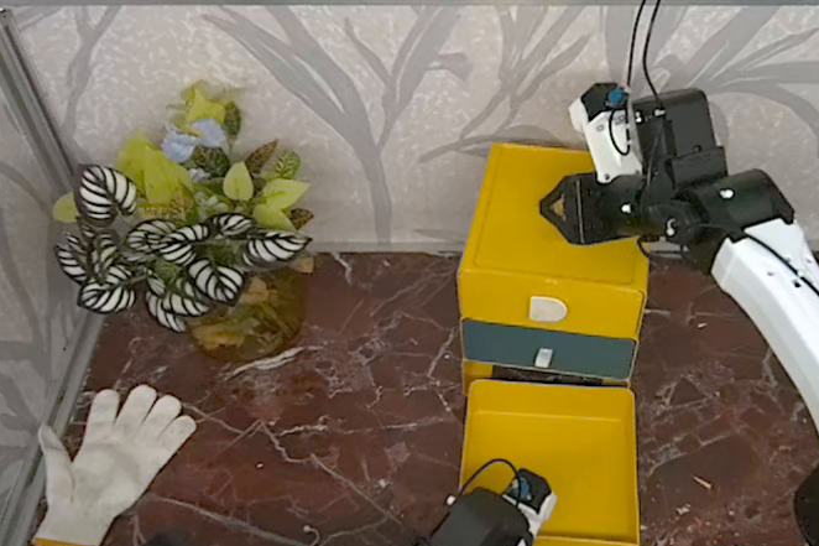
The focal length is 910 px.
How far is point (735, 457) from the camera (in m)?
1.031
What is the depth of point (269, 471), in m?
1.017
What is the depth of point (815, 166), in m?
1.182
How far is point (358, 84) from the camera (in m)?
1.080
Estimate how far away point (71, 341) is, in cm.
119.5
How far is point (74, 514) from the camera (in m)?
0.975
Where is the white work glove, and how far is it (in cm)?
(129, 438), 103.4 cm
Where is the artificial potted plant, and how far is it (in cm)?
(199, 228), 88.1 cm
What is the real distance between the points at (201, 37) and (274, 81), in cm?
9.2
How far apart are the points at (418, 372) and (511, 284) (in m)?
0.253
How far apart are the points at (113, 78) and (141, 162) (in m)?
0.165
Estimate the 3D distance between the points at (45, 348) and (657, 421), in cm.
76.5
